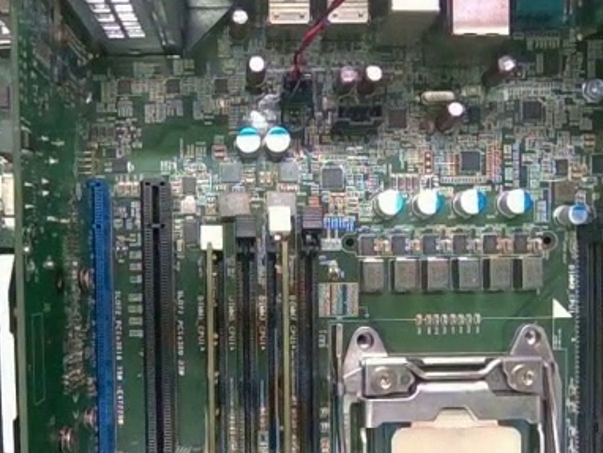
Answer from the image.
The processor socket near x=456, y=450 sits 20.1 cm from the camera.
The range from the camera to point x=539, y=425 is 20.6 cm.
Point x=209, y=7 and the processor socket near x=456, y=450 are 16.5 cm apart.
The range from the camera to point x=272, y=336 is 20.4 cm.
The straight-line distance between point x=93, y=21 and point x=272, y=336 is 11.0 cm.
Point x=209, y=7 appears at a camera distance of 20.8 cm.
